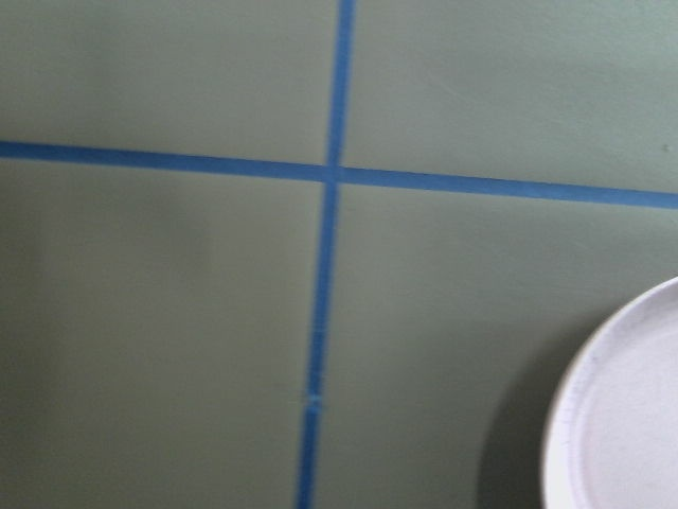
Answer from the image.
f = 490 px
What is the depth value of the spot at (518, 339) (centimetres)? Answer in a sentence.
It's 30.0 centimeters away.
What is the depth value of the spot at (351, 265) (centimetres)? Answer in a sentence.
It's 29.5 centimeters away.
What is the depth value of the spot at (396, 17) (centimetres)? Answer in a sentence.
It's 29.8 centimeters away.
